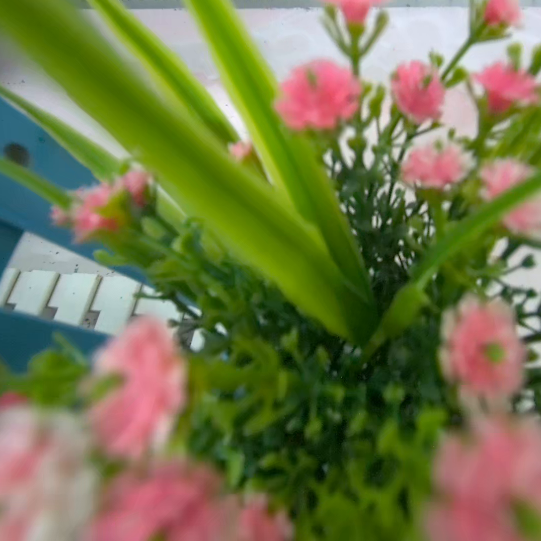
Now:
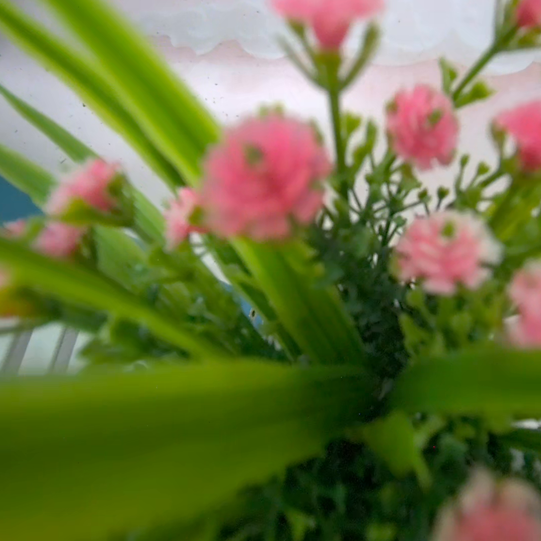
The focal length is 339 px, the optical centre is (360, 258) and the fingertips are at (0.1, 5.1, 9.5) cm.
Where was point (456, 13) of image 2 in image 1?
[442, 41]
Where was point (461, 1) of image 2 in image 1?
[448, 31]
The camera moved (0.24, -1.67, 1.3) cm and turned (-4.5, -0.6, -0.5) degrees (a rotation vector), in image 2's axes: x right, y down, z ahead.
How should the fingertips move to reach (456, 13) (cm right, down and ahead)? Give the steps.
In image 1: (442, 41)
Lens distortion: small, but non-square pixels can throw off triangulation
Estimated depth ≈ 23.1 cm
Right of the camera ≈ 6.6 cm
Down from the camera ≈ -15.6 cm
From the fingertips = (right, down, depth) - fingertips = (6.6, -15.6, 23.1) - (0.1, 5.1, 9.5) = (6.5, -20.7, 13.6) cm
Between the fingers? no
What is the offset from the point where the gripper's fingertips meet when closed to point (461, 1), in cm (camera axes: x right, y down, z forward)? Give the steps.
In image 1: (448, 31)
Lens distortion: small, but non-square pixels can throw off triangulation
Estimated depth ≈ 23.3 cm
Right of the camera ≈ 7.0 cm
Down from the camera ≈ -16.5 cm
From the fingertips = (right, down, depth) - fingertips = (7.0, -16.5, 23.3) - (0.1, 5.1, 9.5) = (6.9, -21.6, 13.8) cm
Between the fingers? no
